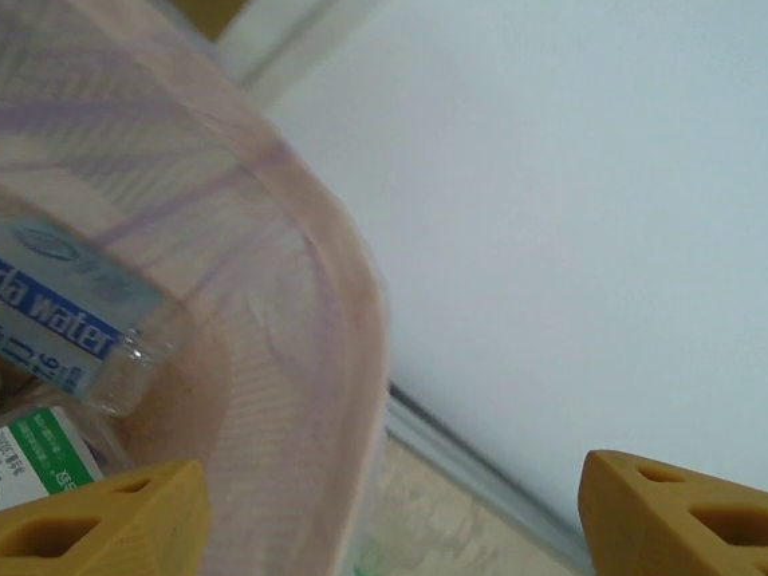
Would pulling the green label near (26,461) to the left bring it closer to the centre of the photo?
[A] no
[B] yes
A
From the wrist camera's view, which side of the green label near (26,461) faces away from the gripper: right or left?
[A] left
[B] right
A
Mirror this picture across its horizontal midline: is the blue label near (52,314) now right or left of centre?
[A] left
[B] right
A
